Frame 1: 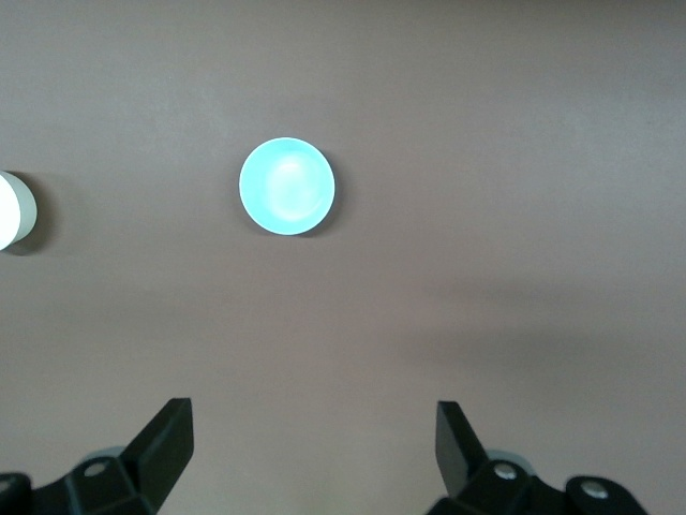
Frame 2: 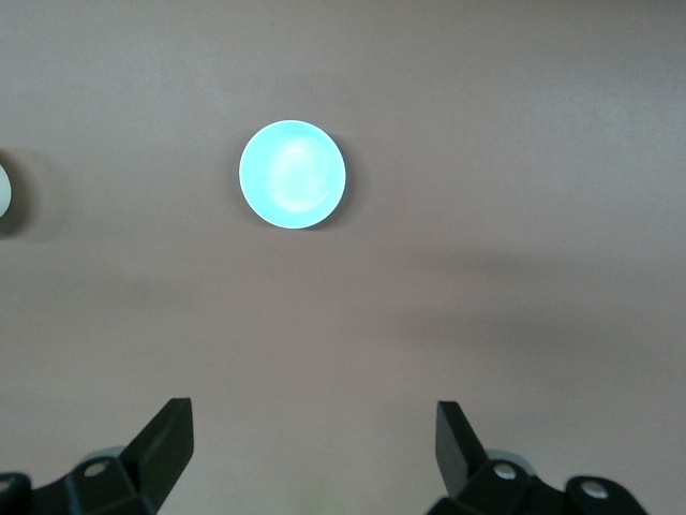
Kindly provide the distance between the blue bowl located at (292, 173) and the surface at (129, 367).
From the blue bowl located at (292, 173) to the surface at (129, 367) it is 35.4 cm.
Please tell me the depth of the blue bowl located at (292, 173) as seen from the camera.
Seen from the camera, the blue bowl located at (292, 173) lies at a depth of 50.4 cm.
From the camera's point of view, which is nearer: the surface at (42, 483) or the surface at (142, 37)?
Looking at the surface at (42, 483) and the surface at (142, 37), what sits nearer the lens is the surface at (142, 37).
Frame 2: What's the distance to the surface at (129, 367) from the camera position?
Seen from the camera, the surface at (129, 367) lies at a depth of 57.3 cm.
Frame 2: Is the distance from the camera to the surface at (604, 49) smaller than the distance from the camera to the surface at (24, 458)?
Yep.
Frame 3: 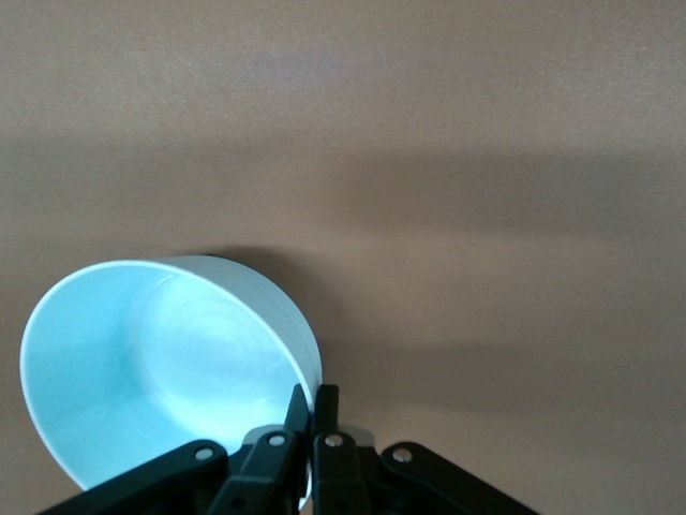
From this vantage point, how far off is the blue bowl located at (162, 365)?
The distance between the lens and the blue bowl located at (162, 365) is 19.0 cm.
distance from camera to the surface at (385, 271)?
The surface at (385, 271) is at a depth of 17.5 cm.
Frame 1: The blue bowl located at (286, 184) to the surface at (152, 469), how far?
The 3D distance between the blue bowl located at (286, 184) and the surface at (152, 469) comes to 46.7 cm.
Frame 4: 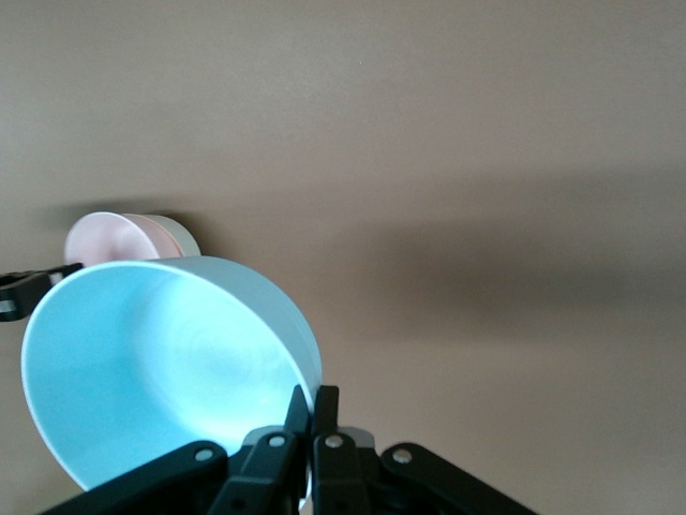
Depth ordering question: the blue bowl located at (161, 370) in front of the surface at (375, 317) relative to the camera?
Yep.
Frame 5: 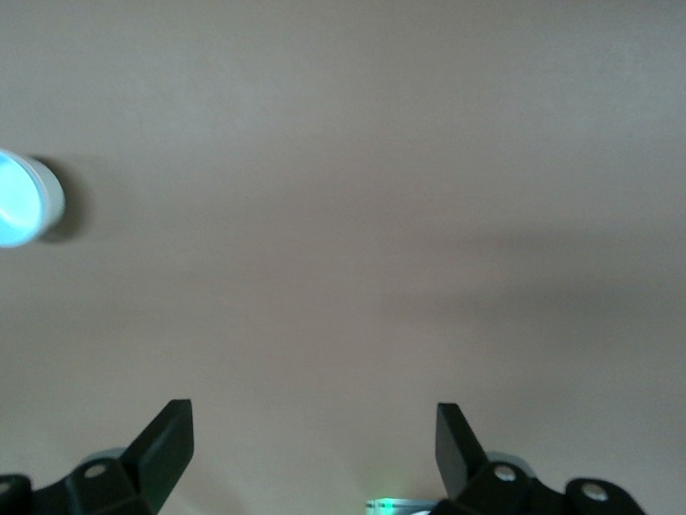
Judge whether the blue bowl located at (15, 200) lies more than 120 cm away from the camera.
Nope.
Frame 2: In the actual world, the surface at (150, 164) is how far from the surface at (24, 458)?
Taking depth into account, the surface at (150, 164) and the surface at (24, 458) are 48.6 cm apart.
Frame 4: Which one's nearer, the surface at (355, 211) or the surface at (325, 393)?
Out of the surface at (355, 211) and the surface at (325, 393), closest to the camera is the surface at (325, 393).
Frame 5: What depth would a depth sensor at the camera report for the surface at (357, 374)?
The surface at (357, 374) sits 61.9 cm from the camera.
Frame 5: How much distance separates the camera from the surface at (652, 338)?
The z-distance from the camera to the surface at (652, 338) is 58.0 cm.
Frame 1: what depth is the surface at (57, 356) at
From where the picture was taken, the surface at (57, 356) is about 61.7 cm away.
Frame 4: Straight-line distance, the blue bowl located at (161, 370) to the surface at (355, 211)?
Straight-line distance, the blue bowl located at (161, 370) to the surface at (355, 211): 25.7 cm.
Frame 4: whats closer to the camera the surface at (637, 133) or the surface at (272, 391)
From the camera's viewpoint, the closer of the surface at (637, 133) and the surface at (272, 391) is the surface at (272, 391).
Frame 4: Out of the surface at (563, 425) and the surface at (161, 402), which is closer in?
For the surface at (563, 425) versus the surface at (161, 402), closer to the camera is the surface at (161, 402).
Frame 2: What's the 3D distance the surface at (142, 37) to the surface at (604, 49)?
Measured in 3D, the distance from the surface at (142, 37) to the surface at (604, 49) is 53.1 cm.
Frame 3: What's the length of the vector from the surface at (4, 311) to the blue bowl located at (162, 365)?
Straight-line distance, the surface at (4, 311) to the blue bowl located at (162, 365): 8.2 cm.
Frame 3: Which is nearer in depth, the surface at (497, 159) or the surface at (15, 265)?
When the surface at (497, 159) and the surface at (15, 265) are compared by distance to the camera, the closer is the surface at (497, 159).
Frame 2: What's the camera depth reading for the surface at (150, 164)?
The picture puts the surface at (150, 164) at a depth of 50.9 cm.
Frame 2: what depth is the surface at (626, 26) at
The scene depth at the surface at (626, 26) is 46.3 cm.
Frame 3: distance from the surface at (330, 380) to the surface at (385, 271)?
In the real scene, the surface at (330, 380) and the surface at (385, 271) are separated by 5.8 cm, point to point.
